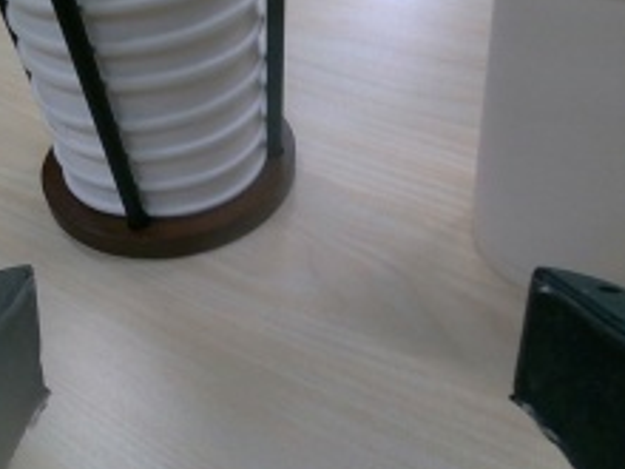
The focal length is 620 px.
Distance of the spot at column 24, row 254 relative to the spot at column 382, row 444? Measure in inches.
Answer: 5.9 in.
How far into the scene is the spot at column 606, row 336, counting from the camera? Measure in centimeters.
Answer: 8.4 cm.
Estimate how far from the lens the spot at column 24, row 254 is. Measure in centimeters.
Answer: 22.5 cm.
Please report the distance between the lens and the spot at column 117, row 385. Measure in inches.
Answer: 7.3 in.
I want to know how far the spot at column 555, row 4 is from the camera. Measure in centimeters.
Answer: 14.9 cm.
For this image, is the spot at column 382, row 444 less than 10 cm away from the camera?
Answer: No.
